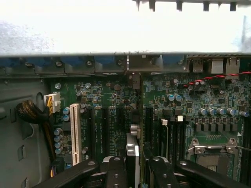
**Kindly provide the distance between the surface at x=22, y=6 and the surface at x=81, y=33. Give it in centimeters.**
Approximately 2.4 cm

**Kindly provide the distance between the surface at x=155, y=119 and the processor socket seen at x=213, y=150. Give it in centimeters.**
Approximately 9.9 cm

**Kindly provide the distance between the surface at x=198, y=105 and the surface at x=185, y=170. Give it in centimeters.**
Approximately 14.7 cm

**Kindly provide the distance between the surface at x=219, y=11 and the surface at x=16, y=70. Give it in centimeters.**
Approximately 12.0 cm

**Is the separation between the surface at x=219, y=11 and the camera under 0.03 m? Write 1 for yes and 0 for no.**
0

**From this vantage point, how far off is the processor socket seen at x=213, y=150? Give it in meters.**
Approximately 0.223 m

